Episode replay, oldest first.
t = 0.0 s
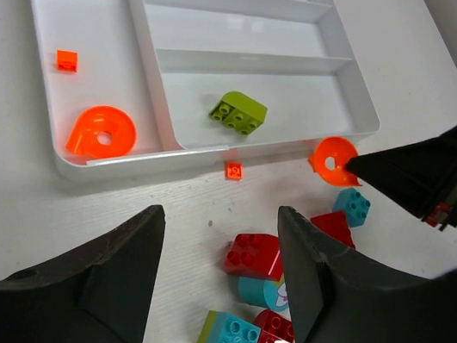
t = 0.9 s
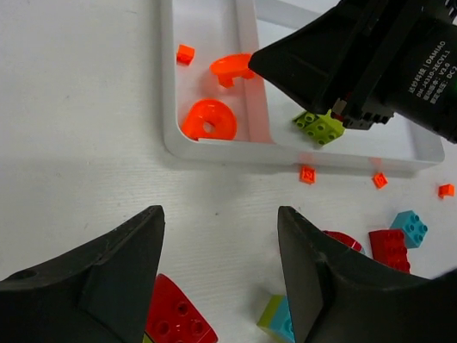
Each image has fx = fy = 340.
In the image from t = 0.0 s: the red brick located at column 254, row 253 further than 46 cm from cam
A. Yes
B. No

B

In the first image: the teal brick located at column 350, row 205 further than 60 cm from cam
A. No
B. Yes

A

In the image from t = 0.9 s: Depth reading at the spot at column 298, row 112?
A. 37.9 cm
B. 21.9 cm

A

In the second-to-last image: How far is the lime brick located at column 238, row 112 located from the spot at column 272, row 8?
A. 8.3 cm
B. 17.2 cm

B

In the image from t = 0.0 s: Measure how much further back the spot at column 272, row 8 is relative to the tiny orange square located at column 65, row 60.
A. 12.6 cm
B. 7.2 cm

A

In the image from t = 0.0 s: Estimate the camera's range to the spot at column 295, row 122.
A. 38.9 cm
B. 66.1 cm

A

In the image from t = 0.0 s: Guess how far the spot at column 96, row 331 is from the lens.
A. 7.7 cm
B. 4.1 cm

A

